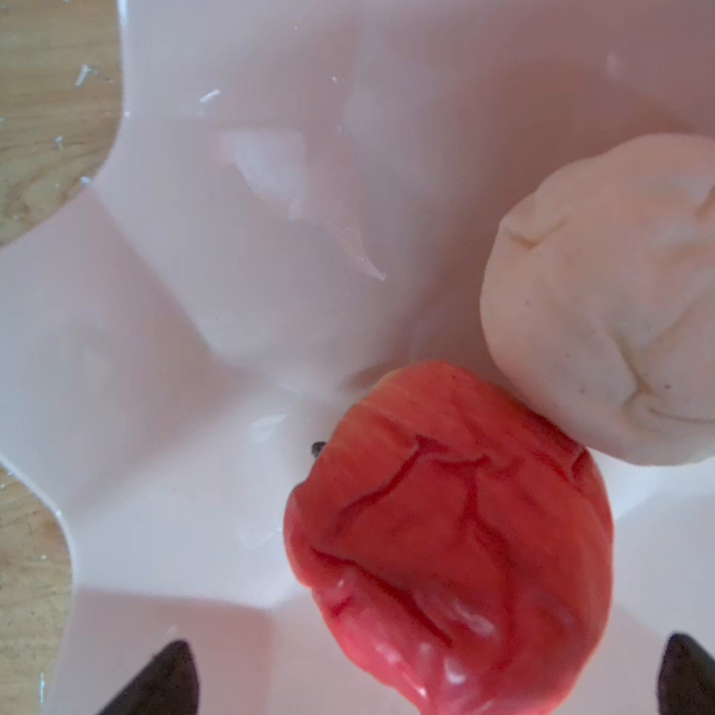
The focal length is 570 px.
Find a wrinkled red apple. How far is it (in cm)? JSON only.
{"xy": [448, 553], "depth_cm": 10.9}
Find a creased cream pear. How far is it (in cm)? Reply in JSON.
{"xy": [677, 307], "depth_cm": 10.1}
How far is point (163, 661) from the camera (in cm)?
8.6
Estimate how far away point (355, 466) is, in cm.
11.7
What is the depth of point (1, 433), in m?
0.13
